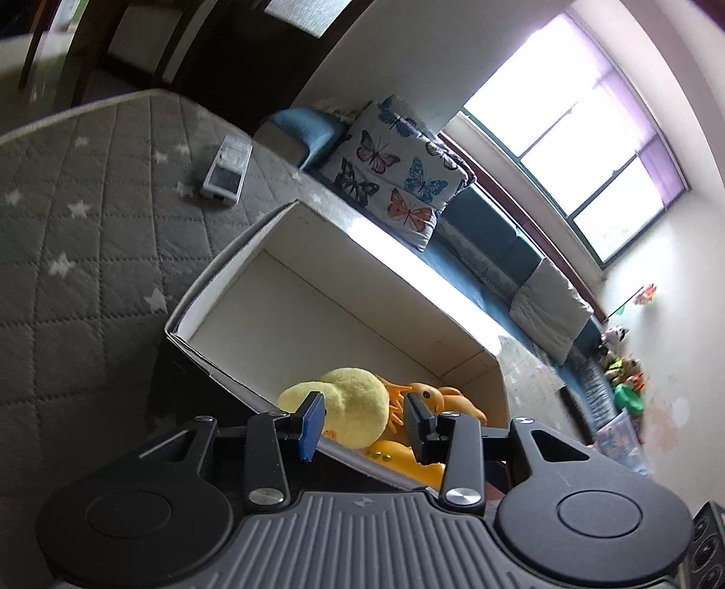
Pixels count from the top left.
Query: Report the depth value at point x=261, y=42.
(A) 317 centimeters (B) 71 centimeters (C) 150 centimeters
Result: C
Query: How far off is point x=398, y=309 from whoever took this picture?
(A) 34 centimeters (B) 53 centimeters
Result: A
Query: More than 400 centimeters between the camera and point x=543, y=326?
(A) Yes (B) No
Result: B
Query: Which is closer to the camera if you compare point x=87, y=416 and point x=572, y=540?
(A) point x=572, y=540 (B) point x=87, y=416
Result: A
